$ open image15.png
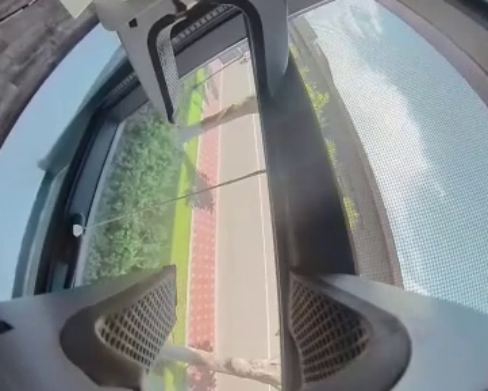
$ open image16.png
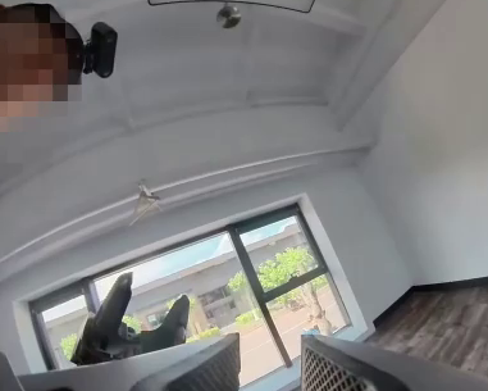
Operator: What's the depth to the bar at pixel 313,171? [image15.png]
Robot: Approximately 126 millimeters
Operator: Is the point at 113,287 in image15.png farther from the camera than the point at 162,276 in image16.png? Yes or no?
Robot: No
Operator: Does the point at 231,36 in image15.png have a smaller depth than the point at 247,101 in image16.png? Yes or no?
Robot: Yes
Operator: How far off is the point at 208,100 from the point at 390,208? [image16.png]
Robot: Approximately 2473 millimeters
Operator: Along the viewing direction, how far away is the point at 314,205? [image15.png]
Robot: Approximately 122 millimeters
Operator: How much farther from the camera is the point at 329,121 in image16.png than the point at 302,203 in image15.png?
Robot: 2371 millimeters
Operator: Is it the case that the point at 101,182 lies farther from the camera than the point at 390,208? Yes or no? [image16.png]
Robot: No
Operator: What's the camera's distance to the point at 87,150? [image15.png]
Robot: Approximately 445 millimeters
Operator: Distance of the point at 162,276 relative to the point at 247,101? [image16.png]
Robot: Approximately 2157 millimeters
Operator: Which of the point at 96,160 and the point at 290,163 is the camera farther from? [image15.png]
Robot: The point at 96,160
